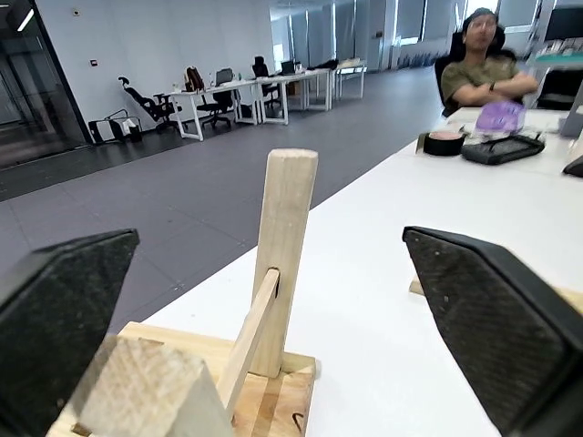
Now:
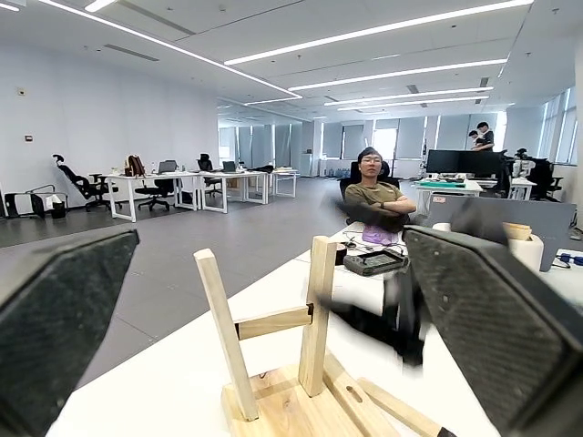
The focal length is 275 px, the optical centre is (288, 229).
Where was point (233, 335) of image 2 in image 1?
moved
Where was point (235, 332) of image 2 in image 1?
moved
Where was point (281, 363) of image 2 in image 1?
hidden
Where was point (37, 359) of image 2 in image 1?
on the gripper
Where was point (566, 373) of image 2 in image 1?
on the gripper
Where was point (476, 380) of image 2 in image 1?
on the gripper
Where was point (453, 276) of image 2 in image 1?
on the gripper
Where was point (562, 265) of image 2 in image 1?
out of view
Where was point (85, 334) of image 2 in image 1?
on the gripper
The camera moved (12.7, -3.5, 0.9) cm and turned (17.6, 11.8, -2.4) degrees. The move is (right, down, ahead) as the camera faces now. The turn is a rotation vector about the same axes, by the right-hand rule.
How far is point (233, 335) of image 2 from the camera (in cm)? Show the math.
Match in image 1: it moved, so can't triangulate
Depth ≈ 28.8 cm
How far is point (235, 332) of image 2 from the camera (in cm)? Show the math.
Match in image 1: it moved, so can't triangulate
Depth ≈ 29.0 cm
